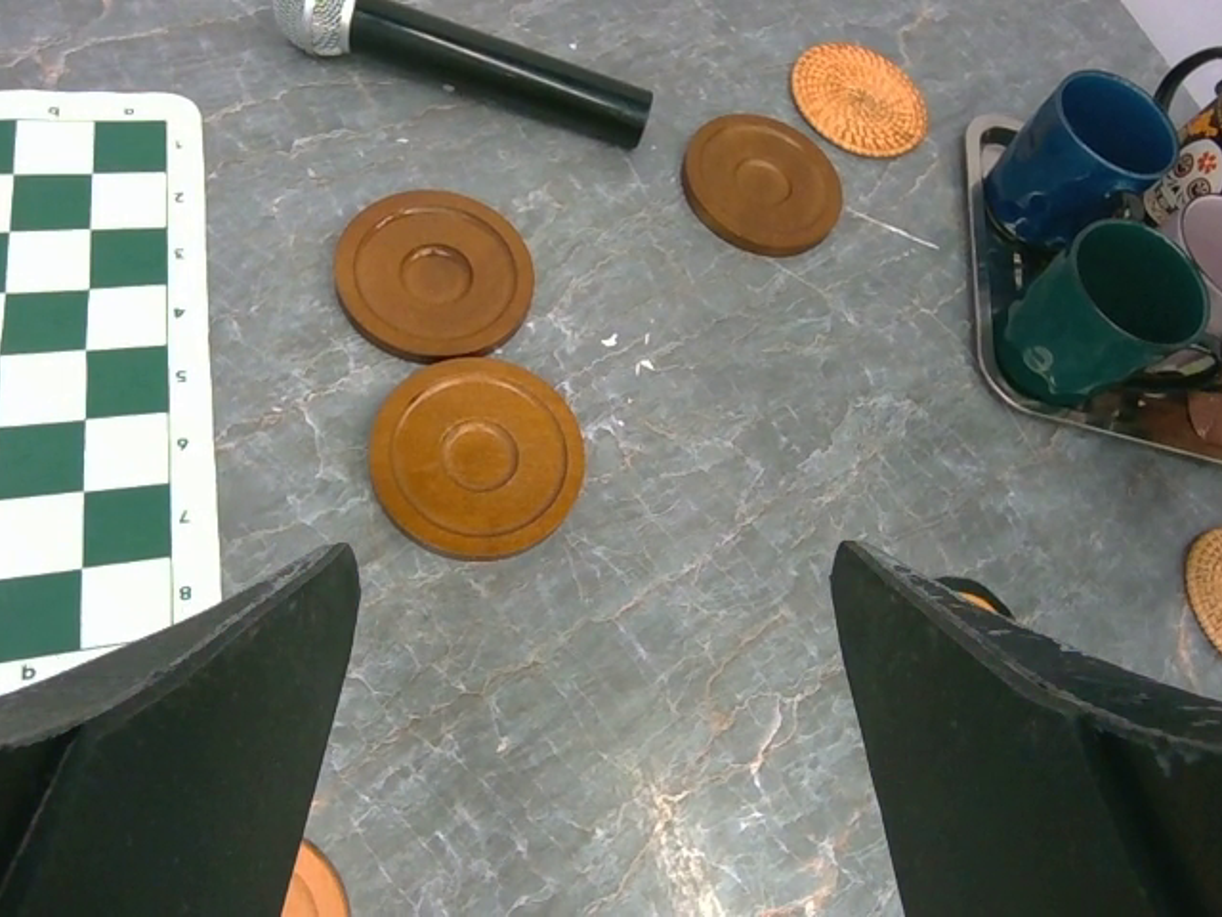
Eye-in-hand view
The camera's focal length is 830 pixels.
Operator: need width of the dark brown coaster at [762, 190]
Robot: A grasp on the dark brown coaster at [762, 190] requires a jaw opening of about 4.3 in.
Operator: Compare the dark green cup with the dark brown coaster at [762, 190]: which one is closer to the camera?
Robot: Between the dark green cup and the dark brown coaster at [762, 190], the lens is nearest to the dark green cup.
